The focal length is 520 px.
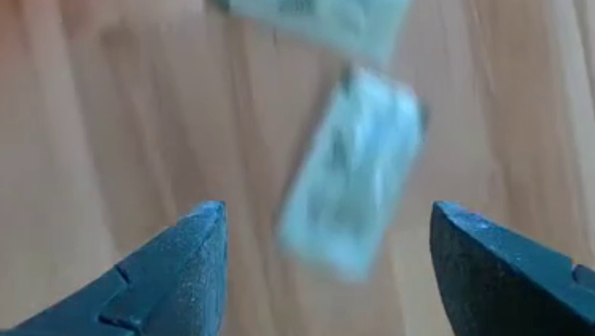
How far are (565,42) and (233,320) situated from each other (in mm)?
153

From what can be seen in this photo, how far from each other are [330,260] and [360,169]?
0.105 ft

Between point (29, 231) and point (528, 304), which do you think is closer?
point (528, 304)

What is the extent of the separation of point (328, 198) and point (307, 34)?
55 mm

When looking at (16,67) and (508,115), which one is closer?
(16,67)

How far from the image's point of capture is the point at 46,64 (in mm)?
155

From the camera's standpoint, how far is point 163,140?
16.3 centimetres

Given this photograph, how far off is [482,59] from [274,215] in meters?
0.091

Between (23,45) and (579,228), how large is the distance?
201mm

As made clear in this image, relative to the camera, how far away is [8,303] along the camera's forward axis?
158 millimetres

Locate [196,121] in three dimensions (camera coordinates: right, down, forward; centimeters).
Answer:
(-3.2, -1.5, 16.5)

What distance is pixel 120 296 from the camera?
6.7cm

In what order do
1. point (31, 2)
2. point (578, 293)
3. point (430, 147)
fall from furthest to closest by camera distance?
1. point (430, 147)
2. point (31, 2)
3. point (578, 293)

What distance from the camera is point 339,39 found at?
0.560ft

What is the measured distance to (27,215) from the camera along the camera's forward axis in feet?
0.516

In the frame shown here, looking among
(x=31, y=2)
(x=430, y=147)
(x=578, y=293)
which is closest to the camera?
(x=578, y=293)

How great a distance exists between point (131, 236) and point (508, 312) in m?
0.119

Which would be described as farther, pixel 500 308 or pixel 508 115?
pixel 508 115

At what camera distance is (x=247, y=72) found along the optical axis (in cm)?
16.6

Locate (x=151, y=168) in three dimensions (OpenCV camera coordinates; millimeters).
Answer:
(-46, 0, 163)

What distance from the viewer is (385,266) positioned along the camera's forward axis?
0.594ft

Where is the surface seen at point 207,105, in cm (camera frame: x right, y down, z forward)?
(-2.9, -2.0, 16.5)

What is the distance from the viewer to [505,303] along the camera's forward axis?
7.9 cm
